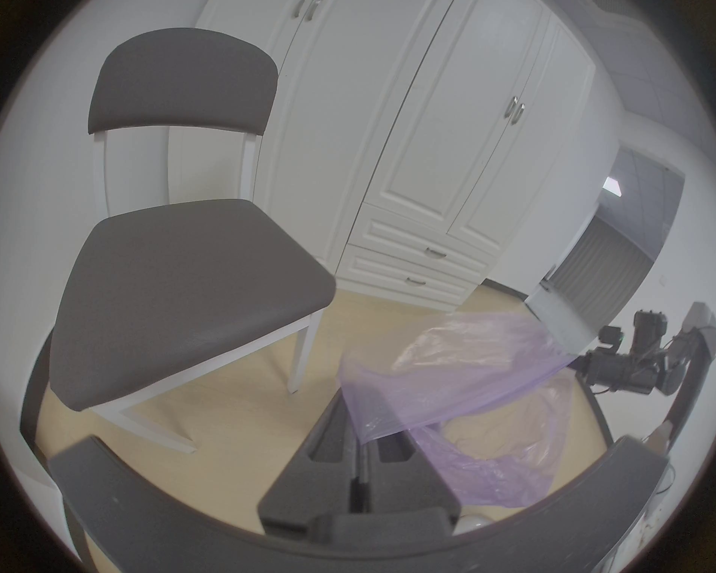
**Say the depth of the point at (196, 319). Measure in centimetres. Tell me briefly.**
The z-distance from the camera to the point at (196, 319) is 16.2 cm.

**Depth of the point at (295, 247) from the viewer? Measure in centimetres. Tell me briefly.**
Relative to the camera, the point at (295, 247) sits at a depth of 32.7 cm.

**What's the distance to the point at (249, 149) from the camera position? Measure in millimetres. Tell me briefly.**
The point at (249, 149) sits 360 mm from the camera.

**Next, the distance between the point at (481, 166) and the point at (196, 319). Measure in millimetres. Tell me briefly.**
Measured in 3D, the distance from the point at (481, 166) to the point at (196, 319) is 935 mm.

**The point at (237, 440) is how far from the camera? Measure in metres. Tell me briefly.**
The camera sees the point at (237, 440) at a depth of 0.364 m.

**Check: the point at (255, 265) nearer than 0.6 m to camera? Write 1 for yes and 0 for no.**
1

